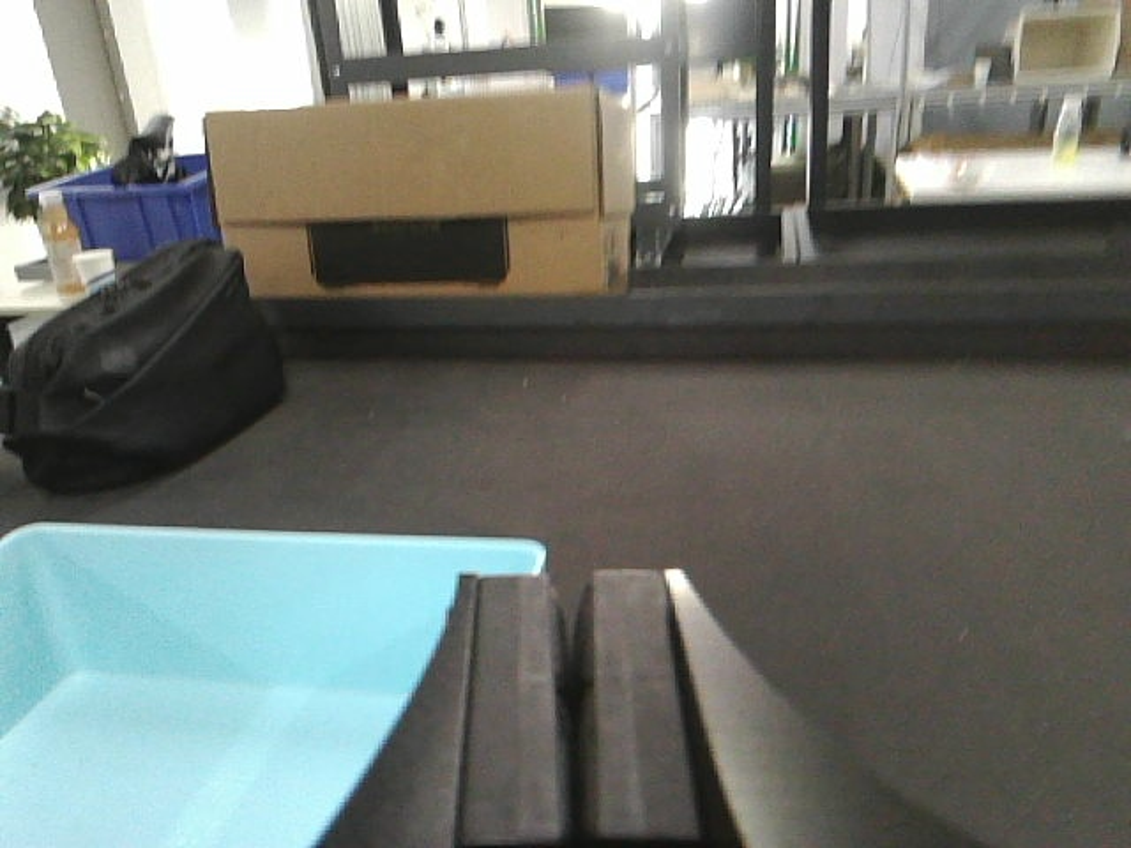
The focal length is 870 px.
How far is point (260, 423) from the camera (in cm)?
90.6
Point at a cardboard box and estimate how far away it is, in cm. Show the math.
Location: (416, 196)
Edges: (217, 204), (634, 187)
Apparent size = √((634 - 217)² + (204 - 187)²) = 417 px
Actual size ≈ 49.4 cm
Distance from the camera = focal length · actual size / apparent size = 870 · 49.4 / 417 = 103.1 cm
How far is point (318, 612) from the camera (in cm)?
48.8
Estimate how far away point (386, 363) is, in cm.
104.4
